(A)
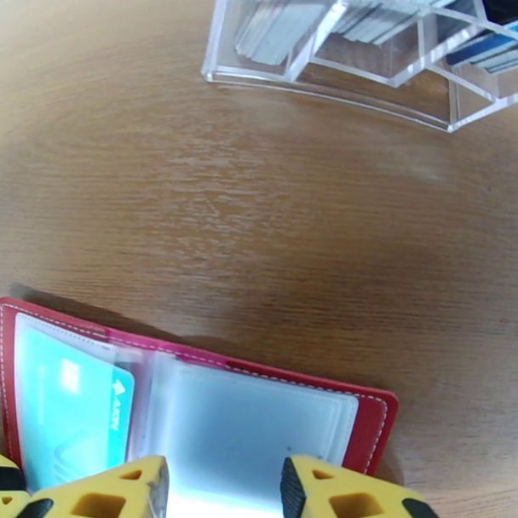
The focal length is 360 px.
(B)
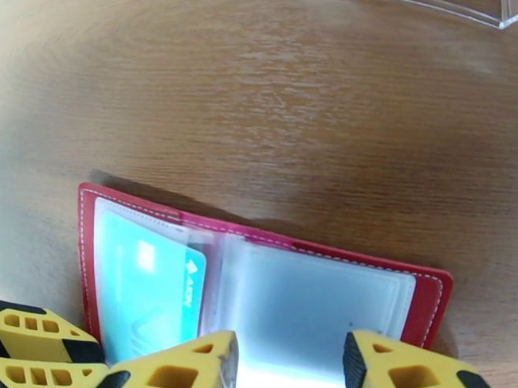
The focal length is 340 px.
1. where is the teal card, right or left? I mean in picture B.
left
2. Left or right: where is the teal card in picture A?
left
